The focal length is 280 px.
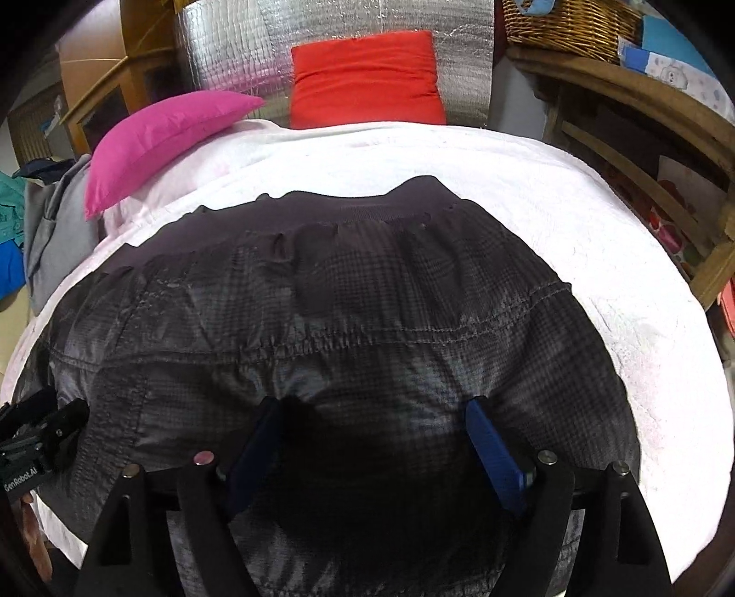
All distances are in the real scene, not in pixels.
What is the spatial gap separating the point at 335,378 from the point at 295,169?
0.378 meters

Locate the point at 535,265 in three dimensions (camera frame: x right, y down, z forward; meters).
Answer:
(0.089, -0.032, 0.133)

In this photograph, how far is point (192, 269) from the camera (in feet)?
0.512

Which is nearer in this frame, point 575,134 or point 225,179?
point 225,179

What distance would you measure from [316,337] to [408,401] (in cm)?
4.5

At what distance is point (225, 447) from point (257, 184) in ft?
1.298

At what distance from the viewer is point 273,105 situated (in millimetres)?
683

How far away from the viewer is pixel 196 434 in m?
0.094

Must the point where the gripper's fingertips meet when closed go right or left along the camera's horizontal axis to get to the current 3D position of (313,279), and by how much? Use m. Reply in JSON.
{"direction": "left", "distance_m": 0.030}

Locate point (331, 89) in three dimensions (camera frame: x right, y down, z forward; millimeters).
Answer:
(-102, -587, 521)

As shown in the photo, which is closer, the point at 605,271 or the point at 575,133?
the point at 605,271

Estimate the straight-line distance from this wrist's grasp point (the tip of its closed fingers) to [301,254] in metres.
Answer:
0.089

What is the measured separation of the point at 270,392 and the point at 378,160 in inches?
14.36

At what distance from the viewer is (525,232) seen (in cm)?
23.7

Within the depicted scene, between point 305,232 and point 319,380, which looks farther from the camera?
point 305,232

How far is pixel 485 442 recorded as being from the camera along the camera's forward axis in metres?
0.084

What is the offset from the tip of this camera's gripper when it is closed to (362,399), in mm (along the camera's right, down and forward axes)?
(-5, -8, -24)

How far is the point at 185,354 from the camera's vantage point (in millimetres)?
116

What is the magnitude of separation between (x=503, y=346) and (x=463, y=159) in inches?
13.69

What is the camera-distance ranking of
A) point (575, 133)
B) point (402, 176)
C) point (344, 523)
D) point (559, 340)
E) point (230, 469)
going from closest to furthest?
point (230, 469), point (344, 523), point (559, 340), point (402, 176), point (575, 133)

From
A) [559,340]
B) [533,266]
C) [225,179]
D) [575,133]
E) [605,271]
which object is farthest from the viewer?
[575,133]

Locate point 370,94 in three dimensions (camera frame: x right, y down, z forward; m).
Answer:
(-0.005, -0.552, 0.516)

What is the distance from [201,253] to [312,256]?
0.089m

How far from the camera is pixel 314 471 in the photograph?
0.307 feet

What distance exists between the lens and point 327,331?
117 mm

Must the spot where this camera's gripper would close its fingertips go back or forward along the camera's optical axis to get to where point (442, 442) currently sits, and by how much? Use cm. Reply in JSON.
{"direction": "back", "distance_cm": 3.2}

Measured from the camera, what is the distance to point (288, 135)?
0.450 m
